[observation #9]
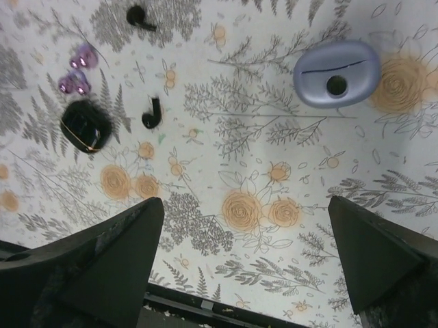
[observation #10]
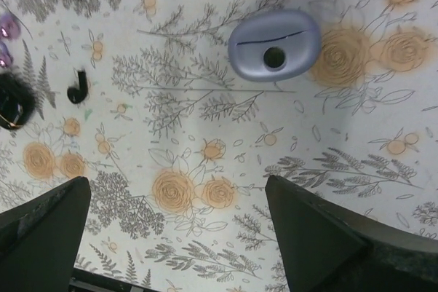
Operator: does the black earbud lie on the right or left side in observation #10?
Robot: Left.
